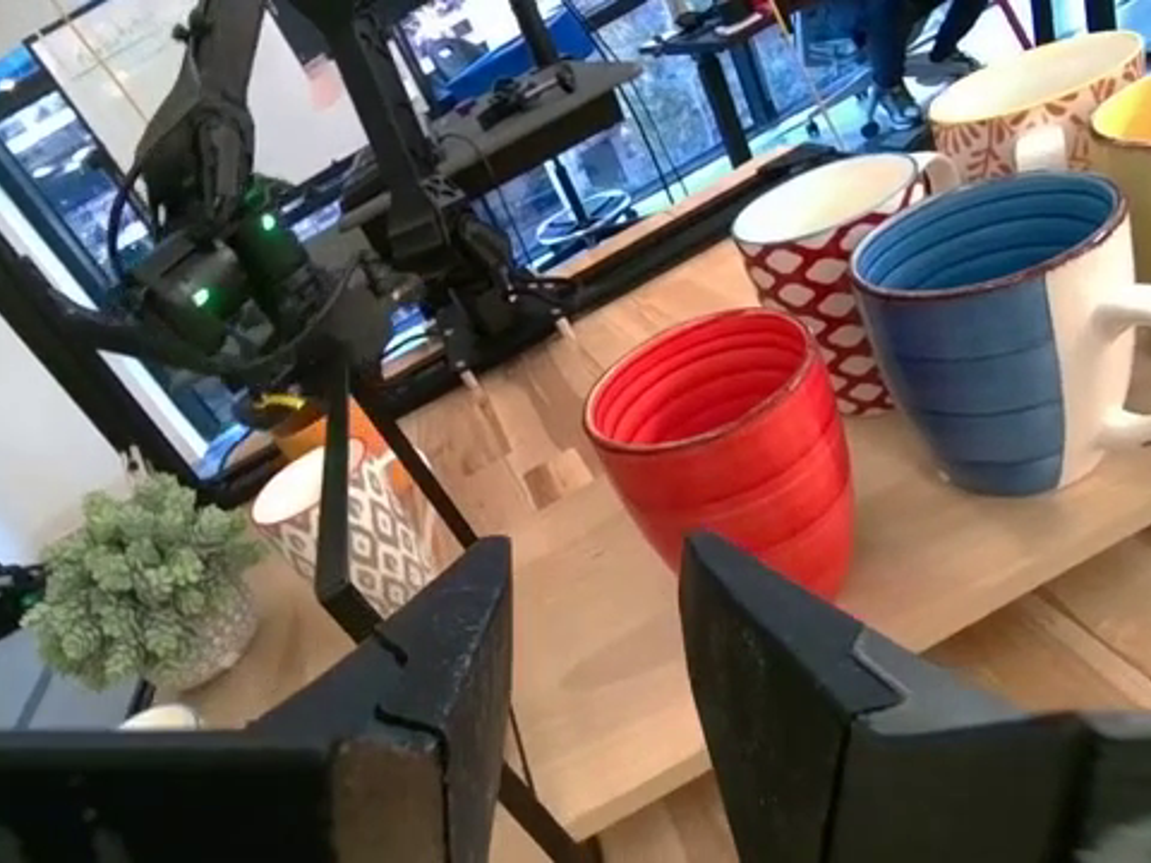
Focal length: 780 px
the green spiky plant ball at pixel (142,574) how wide
1. 27.8 centimetres
2. 10.7 centimetres
3. 17.2 centimetres
4. 44.9 centimetres
=> 2
Based on this photo, what's the distance between the green spiky plant ball at pixel (142,574) and the blue-rimmed mug at pixel (1005,303)?
1. 80.9 centimetres
2. 47.0 centimetres
3. 27.3 centimetres
4. 15.9 centimetres
=> 2
Between the green spiky plant ball at pixel (142,574) and the blue-rimmed mug at pixel (1005,303), what's closest to the camera?
1. the blue-rimmed mug
2. the green spiky plant ball
=> 1
